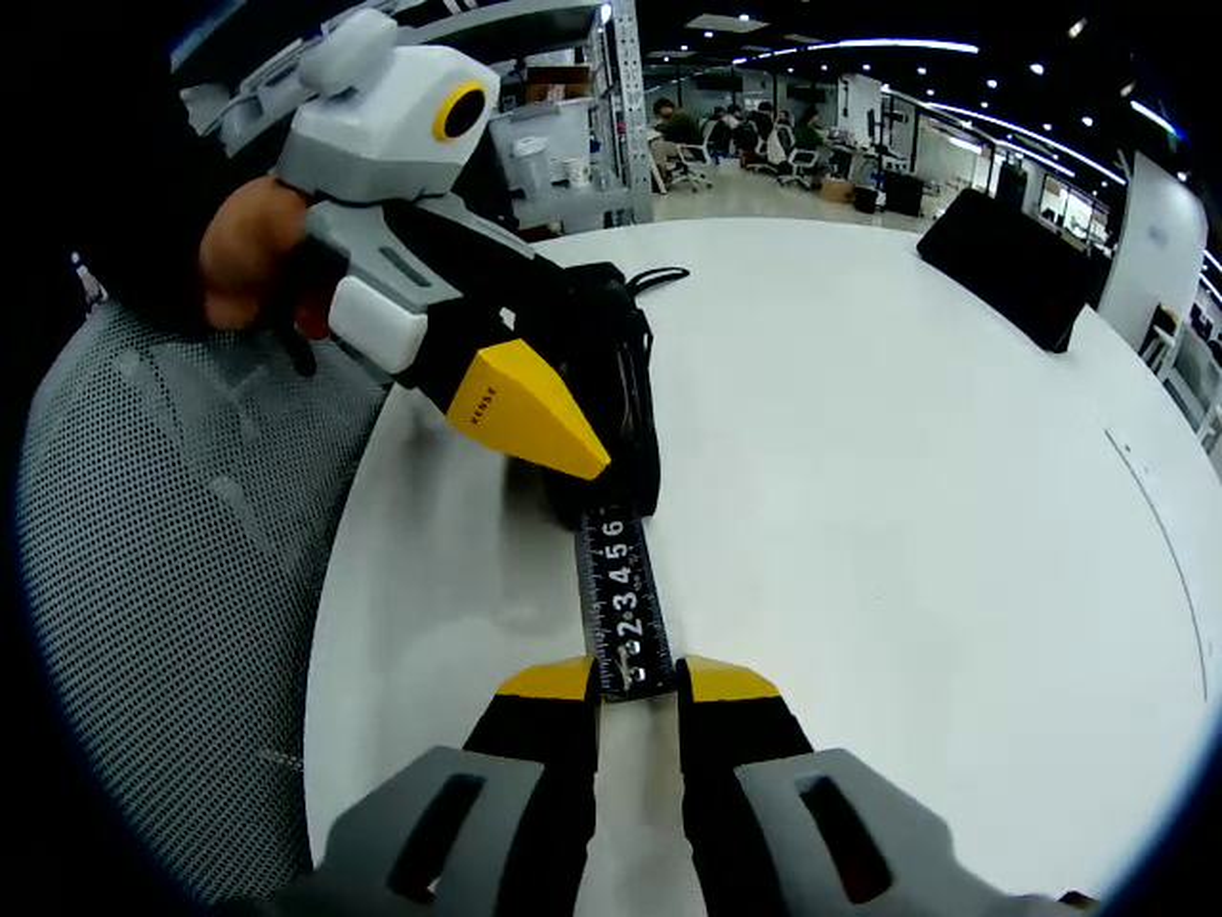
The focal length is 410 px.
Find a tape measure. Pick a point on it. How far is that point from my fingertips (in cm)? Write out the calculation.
Where the fingertips would meet: pixel (637, 654), depth ≈ 12.5 cm
Tape measure: pixel (621, 606), depth ≈ 12.3 cm
Ahead = object depth - fingertip depth = 12.3 - 12.5 = -0.2 cm
Right of the fingertips ≈ -0.5 cm
Down from the fingertips ≈ -1.8 cm
Total distance = √(ahead² + right² + down²) = √((-0.2)² + (-0.5)² + (-1.8)²) = 1.9 cm
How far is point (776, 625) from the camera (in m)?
0.129
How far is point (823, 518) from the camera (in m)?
0.155
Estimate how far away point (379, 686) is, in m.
0.121
